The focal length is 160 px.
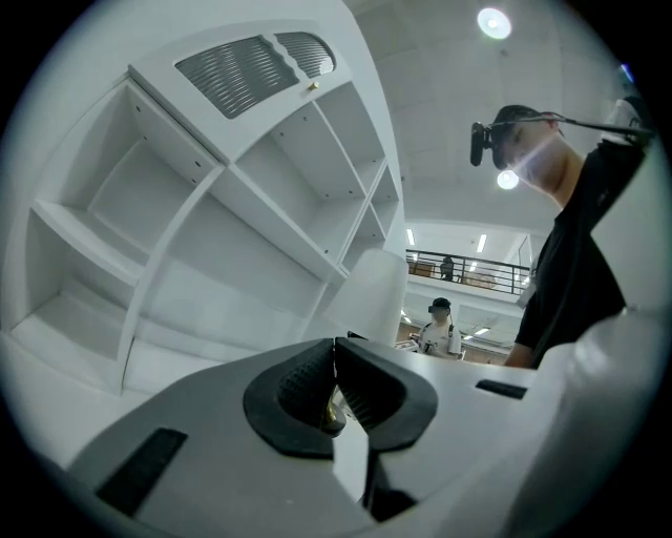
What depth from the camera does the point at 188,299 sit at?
1.272 feet

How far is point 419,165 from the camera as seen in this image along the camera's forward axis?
3833 mm

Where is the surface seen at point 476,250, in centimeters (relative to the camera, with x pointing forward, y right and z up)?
(472.5, 520.2, 59.3)

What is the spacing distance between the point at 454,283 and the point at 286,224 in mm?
4121

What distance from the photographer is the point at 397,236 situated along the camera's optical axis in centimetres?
164.8

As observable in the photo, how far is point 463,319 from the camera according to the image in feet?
11.224

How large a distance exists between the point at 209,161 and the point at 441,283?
13.980ft

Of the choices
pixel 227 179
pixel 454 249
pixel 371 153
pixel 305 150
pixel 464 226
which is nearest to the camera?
pixel 227 179

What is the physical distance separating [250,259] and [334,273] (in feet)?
1.033

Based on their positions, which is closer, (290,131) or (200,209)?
(200,209)

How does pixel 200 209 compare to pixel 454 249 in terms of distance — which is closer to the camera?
pixel 200 209

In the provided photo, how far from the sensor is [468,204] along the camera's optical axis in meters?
3.936

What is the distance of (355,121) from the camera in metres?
0.568

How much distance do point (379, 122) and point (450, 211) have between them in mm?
4823

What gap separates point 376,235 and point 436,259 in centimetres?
477.9

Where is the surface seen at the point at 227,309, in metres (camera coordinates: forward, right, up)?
(0.493, -0.385, -0.153)

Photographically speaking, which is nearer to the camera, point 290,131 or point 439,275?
point 290,131

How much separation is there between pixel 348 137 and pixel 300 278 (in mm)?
737

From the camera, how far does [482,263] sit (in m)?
3.725

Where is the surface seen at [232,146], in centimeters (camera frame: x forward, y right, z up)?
(21.8, -18.7, 21.9)

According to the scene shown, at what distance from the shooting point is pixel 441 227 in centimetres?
475.3

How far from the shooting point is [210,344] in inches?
17.40

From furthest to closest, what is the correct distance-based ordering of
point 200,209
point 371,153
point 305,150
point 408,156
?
point 408,156 → point 371,153 → point 305,150 → point 200,209
